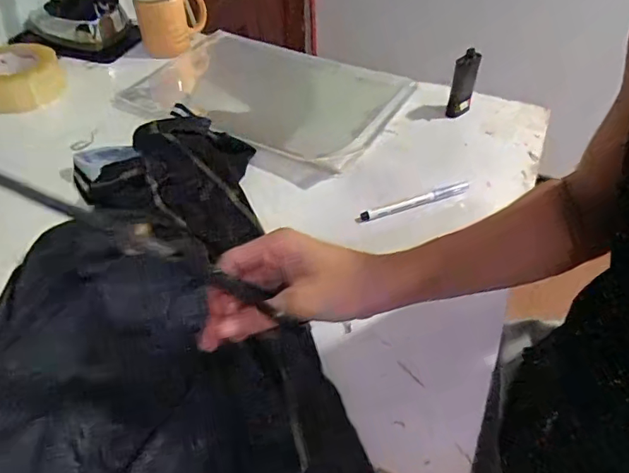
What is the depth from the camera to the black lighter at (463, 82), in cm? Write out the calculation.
Opposite edges: (471, 47), (454, 118)
Actual span across the line of sight ≈ 10.2 cm
Apparent span = sqrt((471 - 454)^2 + (118 - 47)^2) = 73 px
Focal length ≈ 500 px
Distance = focal length * actual span / apparent span = 500 * 10.2 / 73 = 69.9 cm
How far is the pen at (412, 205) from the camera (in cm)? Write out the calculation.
Opposite edges: (355, 219), (469, 185)
Actual span across the line of sight ≈ 14.1 cm
Apparent span = sqrt((469 - 355)^2 + (219 - 185)^2) = 119 px
Distance = focal length * actual span / apparent span = 500 * 14.1 / 119 = 59.2 cm
